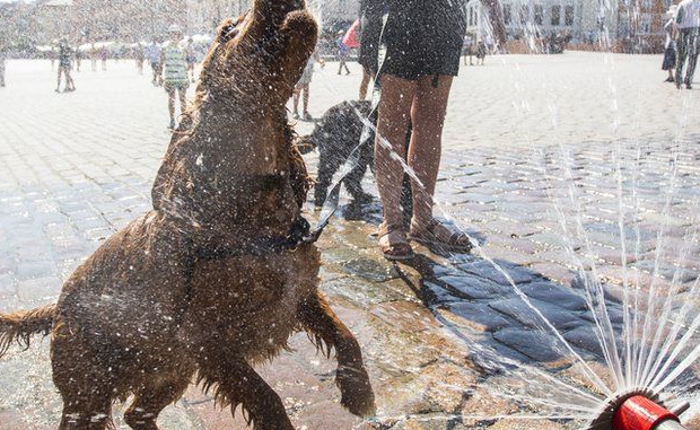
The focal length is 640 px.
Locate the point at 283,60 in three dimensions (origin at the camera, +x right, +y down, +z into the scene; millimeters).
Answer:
(-164, -390, 1651)

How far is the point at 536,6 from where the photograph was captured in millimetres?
67263

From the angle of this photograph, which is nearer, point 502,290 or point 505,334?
point 505,334

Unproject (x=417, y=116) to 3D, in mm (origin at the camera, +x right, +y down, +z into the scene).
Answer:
(416, -603, 3956)

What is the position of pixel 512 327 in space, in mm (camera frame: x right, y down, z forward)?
(747, 520, 2912)

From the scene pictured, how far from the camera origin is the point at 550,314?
3.04m

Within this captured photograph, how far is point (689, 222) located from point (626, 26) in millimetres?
61360

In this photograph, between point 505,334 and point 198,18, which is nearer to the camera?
point 505,334

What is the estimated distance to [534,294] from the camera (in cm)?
331

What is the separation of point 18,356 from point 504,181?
432 cm

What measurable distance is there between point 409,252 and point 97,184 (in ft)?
12.5

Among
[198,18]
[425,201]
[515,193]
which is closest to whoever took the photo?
[425,201]

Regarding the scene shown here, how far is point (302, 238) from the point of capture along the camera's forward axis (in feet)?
6.03

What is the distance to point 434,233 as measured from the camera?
4178mm

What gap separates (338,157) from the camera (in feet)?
17.2

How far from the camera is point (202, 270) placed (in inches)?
69.1

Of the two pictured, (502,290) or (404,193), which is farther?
(404,193)

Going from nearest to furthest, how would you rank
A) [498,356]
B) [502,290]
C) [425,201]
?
[498,356], [502,290], [425,201]

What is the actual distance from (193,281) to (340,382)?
587 mm

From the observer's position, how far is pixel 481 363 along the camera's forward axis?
8.45ft

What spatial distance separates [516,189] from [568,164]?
4.40 feet

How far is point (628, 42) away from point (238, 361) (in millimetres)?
60204

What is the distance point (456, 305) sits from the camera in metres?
3.20
